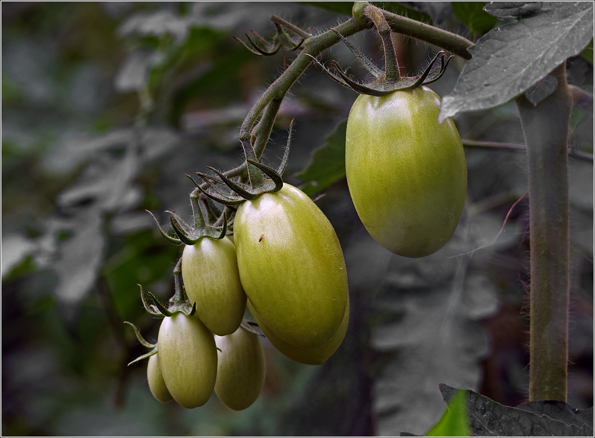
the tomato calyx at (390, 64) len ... 4.6 cm
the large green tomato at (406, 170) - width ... 3.9 cm
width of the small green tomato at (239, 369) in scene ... 1.8 cm
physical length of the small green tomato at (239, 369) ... 3.2 cm
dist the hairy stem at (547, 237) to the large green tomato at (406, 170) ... 6.9 cm
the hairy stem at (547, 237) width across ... 1.3 cm
